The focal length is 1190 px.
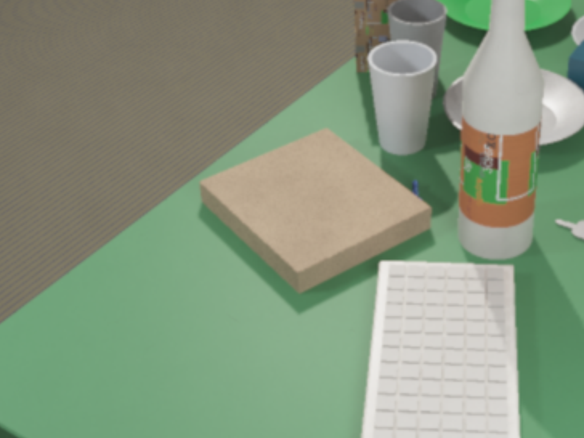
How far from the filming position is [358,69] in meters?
1.470

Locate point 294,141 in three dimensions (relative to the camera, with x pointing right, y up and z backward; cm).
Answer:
(0.3, 8.5, -131.3)

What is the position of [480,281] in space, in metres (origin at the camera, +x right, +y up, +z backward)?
(0.179, -0.060, -1.131)

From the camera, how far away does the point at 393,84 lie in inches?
49.75

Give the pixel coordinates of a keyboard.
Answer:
[442, 400]

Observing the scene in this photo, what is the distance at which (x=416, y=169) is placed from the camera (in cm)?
130.7

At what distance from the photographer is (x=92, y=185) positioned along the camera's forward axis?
2618mm

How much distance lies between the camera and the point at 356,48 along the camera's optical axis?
1.452 m

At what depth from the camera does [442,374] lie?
104.4cm

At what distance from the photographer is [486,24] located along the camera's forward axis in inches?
60.83

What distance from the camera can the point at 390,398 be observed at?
1.022 meters
